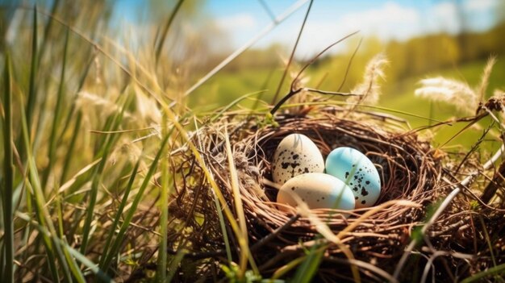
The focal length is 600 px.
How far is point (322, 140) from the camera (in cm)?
30.5
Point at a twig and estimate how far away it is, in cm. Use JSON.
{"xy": [306, 89], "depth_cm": 26.0}
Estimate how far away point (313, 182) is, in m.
0.25
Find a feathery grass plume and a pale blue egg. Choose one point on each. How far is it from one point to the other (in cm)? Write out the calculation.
Feathery grass plume: pixel (457, 90), depth ≈ 26.4 cm
Pale blue egg: pixel (355, 174), depth ≈ 26.9 cm
Offset across the image ≈ 5.8 cm
Depth offset = 26.9 - 26.4 = 0.5 cm
Distance = sqrt(offset across the image^2 + depth offset^2) = sqrt(5.8^2 + 0.5^2) = 5.8 cm
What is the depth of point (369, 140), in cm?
30.1
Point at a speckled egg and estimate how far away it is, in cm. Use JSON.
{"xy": [317, 192], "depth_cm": 24.8}
